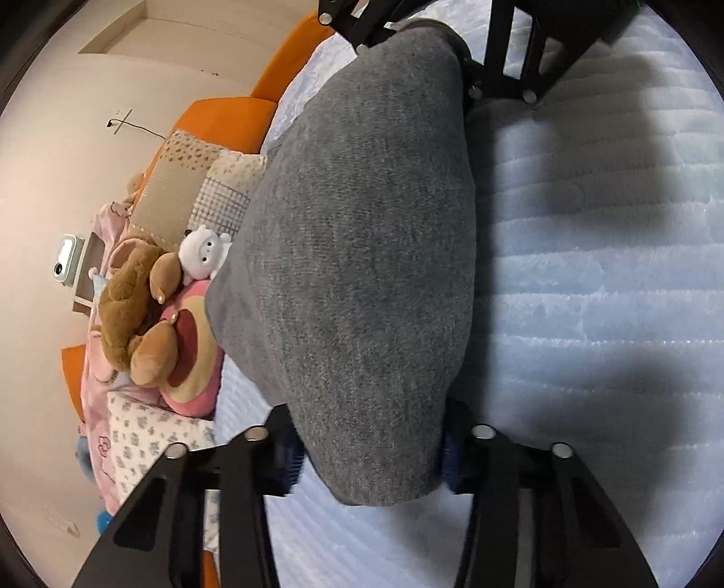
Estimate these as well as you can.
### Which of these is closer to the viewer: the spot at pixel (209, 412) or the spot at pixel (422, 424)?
The spot at pixel (422, 424) is closest.

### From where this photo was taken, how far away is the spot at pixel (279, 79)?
It's about 71.2 cm away.

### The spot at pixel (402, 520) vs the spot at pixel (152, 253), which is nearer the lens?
The spot at pixel (402, 520) is nearer the lens.

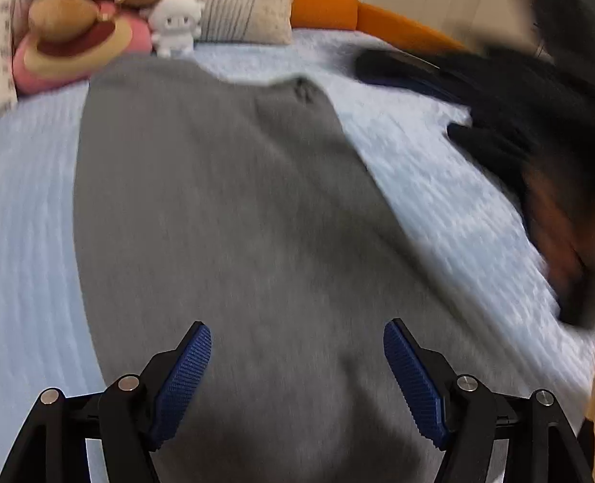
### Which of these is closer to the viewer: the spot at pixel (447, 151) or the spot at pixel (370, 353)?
The spot at pixel (370, 353) is closest.

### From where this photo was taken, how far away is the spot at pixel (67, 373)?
It's about 12.5 cm away.

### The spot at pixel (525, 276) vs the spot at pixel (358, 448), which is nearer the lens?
The spot at pixel (358, 448) is nearer the lens.

